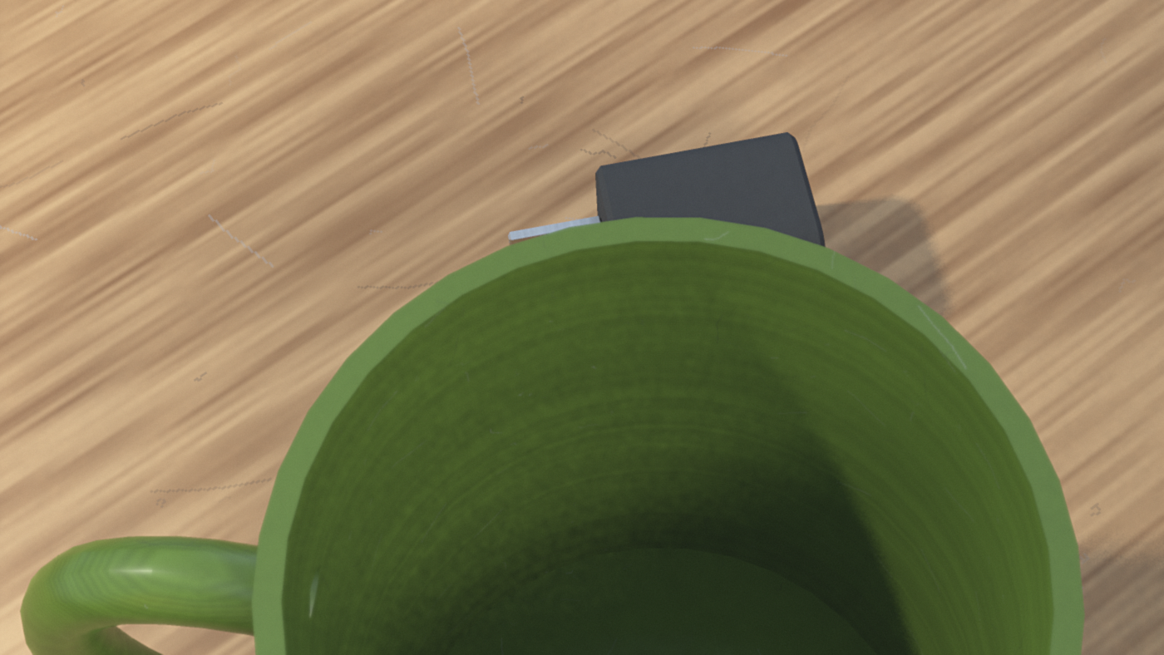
Input: How far does the camera sit from point (620, 246)? Give it in centimeters.
Output: 21.6 cm.
Input: Looking at this photo, would you say point (780, 217) is nearer to the camera than point (980, 539)? Reply YES or NO.
Output: NO.
Input: How far into the scene is point (558, 250), counting from the camera? Give it in centimeters.
Output: 21.5 cm.
Input: Less than 70 cm from the camera: is that where point (115, 455) is? Reply YES or NO.
Output: YES.
